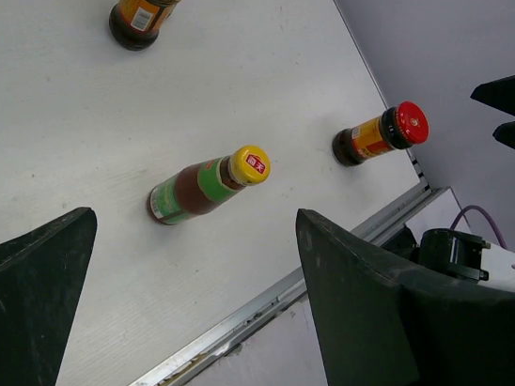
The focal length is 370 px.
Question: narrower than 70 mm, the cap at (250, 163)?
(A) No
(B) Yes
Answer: (B) Yes

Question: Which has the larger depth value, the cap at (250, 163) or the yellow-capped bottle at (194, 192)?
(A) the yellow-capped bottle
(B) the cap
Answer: (A) the yellow-capped bottle

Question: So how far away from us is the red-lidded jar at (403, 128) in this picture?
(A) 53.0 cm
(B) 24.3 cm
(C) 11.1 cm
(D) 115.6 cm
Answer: (A) 53.0 cm

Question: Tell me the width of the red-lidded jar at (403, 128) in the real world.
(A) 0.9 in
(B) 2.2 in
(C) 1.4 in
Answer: (B) 2.2 in

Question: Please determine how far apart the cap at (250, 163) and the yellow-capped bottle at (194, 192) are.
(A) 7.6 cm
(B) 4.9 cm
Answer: (A) 7.6 cm

